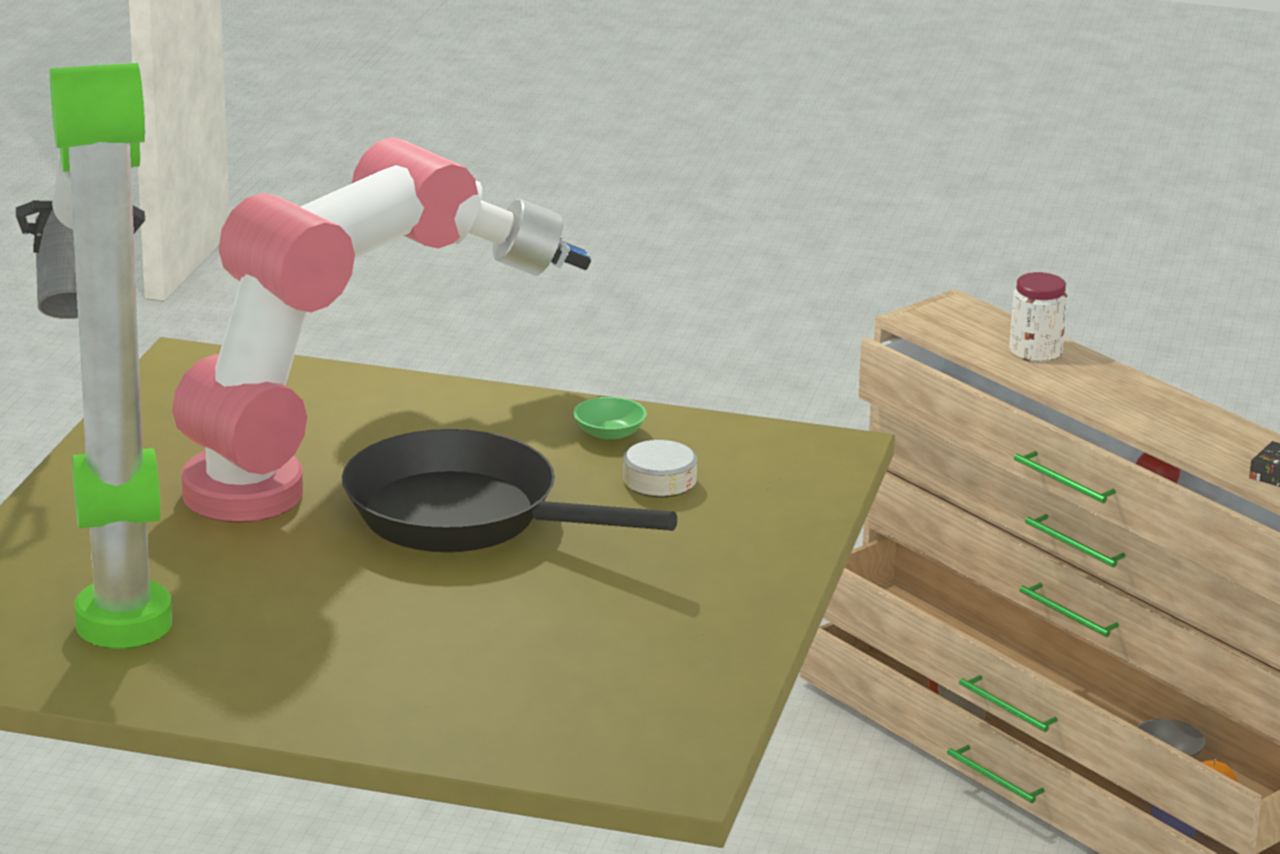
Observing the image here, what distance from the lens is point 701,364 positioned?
608.4 cm

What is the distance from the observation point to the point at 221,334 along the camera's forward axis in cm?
616.2

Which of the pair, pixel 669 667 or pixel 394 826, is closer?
pixel 669 667

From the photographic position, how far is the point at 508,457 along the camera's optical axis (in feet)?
12.327

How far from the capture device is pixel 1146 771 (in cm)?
452.5

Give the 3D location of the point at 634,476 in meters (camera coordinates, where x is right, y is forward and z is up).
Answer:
(-0.006, 3.731, -0.057)

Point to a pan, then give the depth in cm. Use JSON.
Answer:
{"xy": [467, 491], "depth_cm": 373.0}

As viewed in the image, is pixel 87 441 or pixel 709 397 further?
pixel 709 397

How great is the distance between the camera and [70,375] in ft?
19.652

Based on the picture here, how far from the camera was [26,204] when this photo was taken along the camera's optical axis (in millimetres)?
3721

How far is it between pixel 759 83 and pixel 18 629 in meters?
4.215

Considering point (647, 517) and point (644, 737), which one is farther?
point (647, 517)

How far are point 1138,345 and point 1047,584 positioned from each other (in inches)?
60.71

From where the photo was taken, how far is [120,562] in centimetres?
338.0

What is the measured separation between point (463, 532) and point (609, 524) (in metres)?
0.160

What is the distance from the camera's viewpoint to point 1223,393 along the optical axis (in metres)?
6.015

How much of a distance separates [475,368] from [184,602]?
2577mm

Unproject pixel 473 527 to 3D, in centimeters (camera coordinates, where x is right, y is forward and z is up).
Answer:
(-18.2, 357.4, -11.0)

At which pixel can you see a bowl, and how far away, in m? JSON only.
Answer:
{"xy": [609, 417], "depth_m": 3.902}
